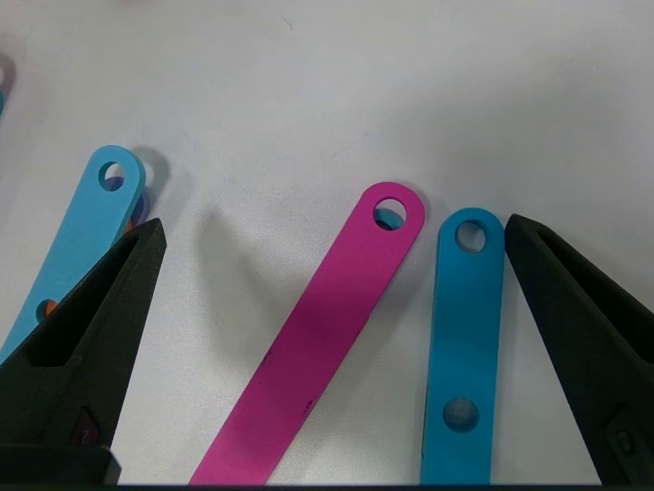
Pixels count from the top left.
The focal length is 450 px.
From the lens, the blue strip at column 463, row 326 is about 0.127 metres away.
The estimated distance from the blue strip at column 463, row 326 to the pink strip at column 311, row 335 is 0.043 metres.
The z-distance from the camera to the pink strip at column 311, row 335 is 0.128 metres.
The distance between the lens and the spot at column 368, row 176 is 0.141 metres.
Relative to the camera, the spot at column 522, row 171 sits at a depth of 0.135 metres.
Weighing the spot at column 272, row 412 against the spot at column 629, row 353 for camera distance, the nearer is the spot at column 629, row 353.
